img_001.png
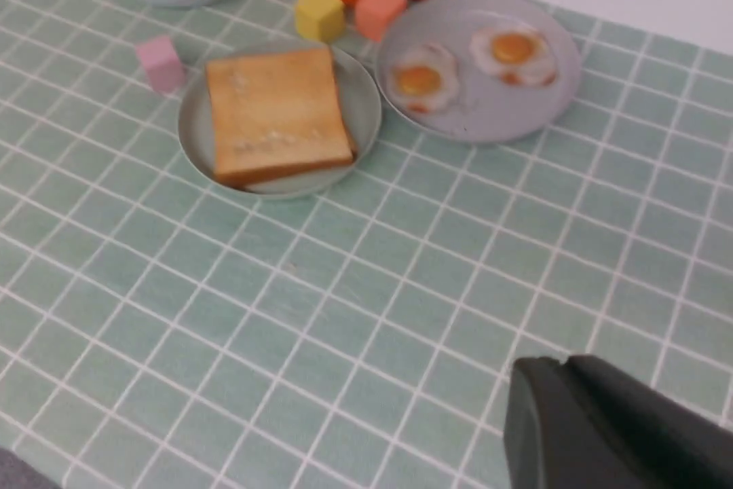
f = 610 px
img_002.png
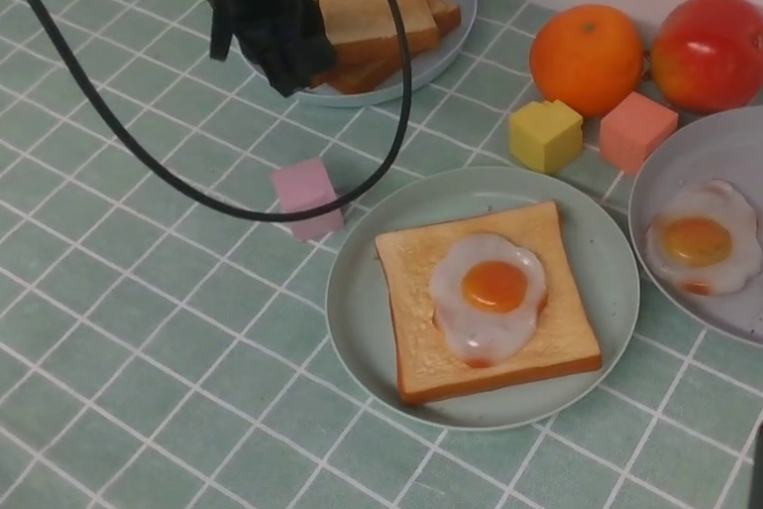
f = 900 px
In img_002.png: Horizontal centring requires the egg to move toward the left.
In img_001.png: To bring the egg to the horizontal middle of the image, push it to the left.
